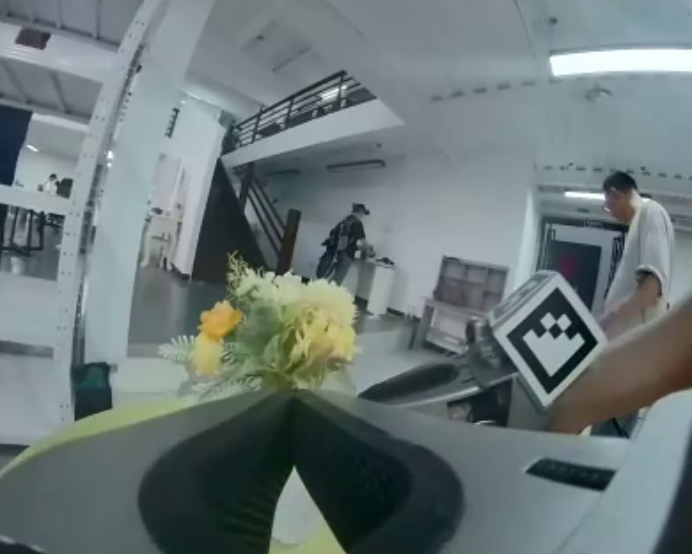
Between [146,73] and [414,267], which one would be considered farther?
[414,267]

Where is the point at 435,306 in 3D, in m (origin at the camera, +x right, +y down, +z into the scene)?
(1.182, 0.392, 3.538)

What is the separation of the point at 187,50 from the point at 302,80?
6.631 meters

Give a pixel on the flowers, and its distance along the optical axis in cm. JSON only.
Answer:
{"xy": [272, 338], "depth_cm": 21.2}

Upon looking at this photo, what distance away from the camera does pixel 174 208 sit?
10.673 feet

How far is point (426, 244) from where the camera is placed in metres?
3.871

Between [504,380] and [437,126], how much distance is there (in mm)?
3449

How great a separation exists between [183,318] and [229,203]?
3.520 m

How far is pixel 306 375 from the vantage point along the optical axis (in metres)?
0.221

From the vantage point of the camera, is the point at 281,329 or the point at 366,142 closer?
the point at 281,329

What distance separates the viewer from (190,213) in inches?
119.08

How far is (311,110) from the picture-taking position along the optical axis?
4.403 m

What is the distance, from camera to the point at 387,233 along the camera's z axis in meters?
4.261

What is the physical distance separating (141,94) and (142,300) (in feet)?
5.740

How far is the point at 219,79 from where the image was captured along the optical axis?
17.348ft

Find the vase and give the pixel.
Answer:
(295, 512)

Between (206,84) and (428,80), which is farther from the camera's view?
(206,84)

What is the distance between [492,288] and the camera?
3.302 m

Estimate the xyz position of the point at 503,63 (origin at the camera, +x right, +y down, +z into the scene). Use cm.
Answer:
(142.7, -175.3, 176.2)
